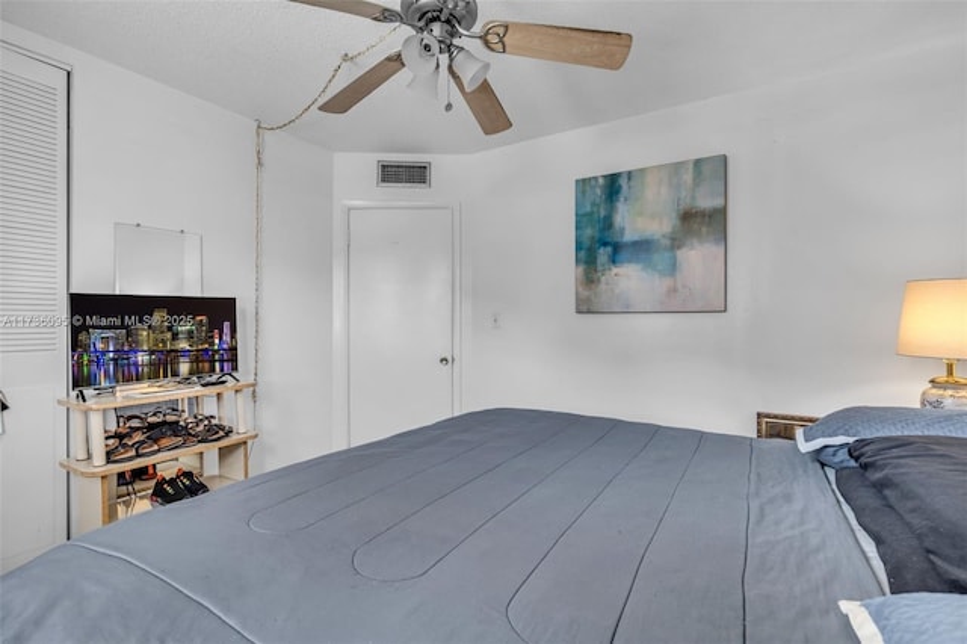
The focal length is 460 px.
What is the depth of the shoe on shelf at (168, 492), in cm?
220.1
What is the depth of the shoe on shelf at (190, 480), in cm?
230.5
